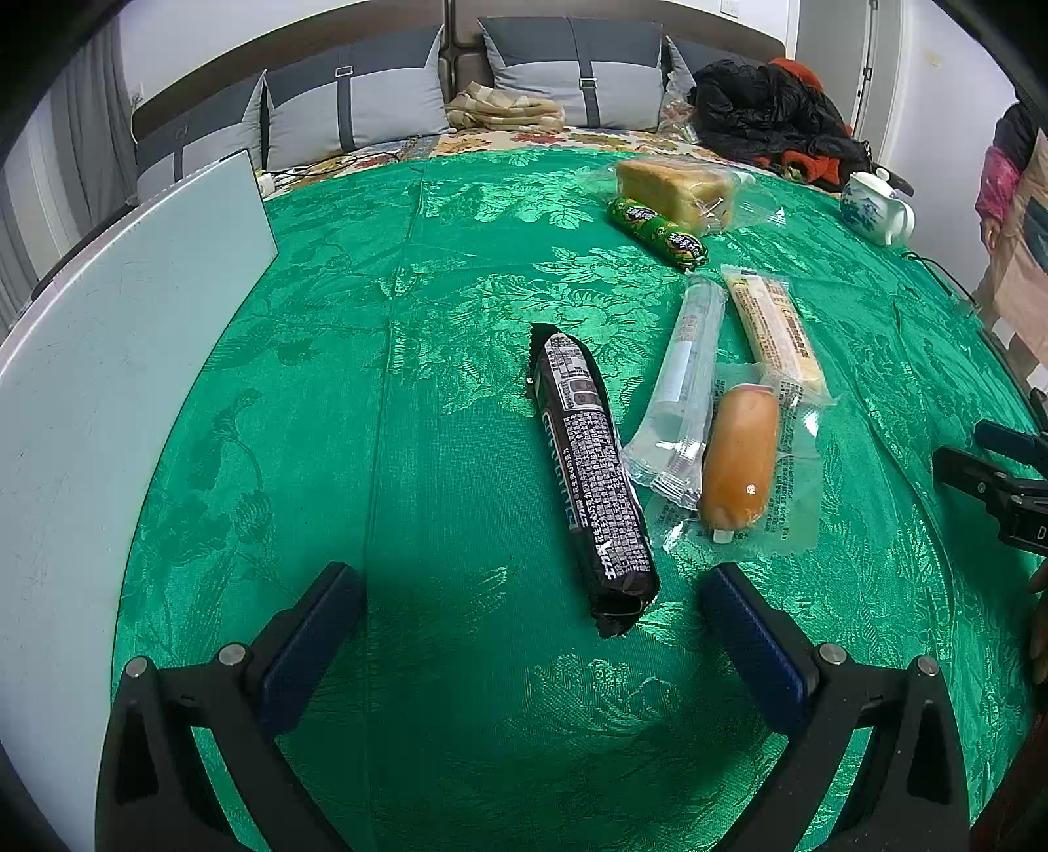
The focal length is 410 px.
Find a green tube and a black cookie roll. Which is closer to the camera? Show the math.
Green tube: at (659, 233), depth ≈ 21.9 cm
Black cookie roll: at (590, 479), depth ≈ 11.1 cm
Comparison: 11.1 < 21.9
Answer: black cookie roll
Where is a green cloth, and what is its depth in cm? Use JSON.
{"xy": [407, 459], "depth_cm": 13.8}
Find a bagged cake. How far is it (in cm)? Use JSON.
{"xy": [682, 187], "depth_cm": 21.8}
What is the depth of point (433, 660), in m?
0.099
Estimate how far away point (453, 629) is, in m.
0.104
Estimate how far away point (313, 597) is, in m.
0.086
